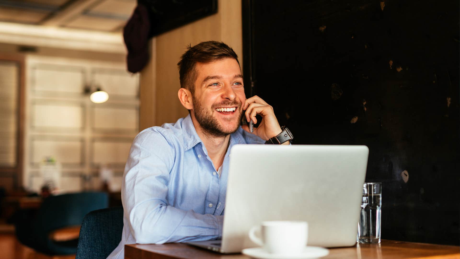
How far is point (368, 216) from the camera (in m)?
1.521
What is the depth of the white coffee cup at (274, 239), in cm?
94.6
